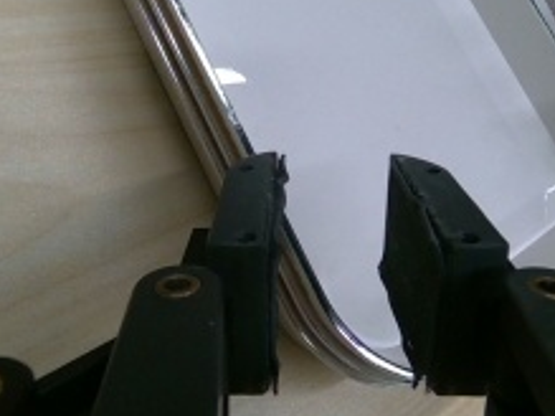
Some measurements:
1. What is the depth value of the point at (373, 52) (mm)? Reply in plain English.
The depth of the point at (373, 52) is 179 millimeters.
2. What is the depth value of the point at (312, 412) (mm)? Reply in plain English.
The depth of the point at (312, 412) is 136 millimeters.
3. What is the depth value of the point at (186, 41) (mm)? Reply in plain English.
The depth of the point at (186, 41) is 107 millimeters.
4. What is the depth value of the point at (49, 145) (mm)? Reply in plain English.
The depth of the point at (49, 145) is 126 millimeters.
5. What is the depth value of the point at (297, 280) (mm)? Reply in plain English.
The depth of the point at (297, 280) is 99 millimeters.
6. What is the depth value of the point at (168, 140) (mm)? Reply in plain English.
The depth of the point at (168, 140) is 141 millimeters.
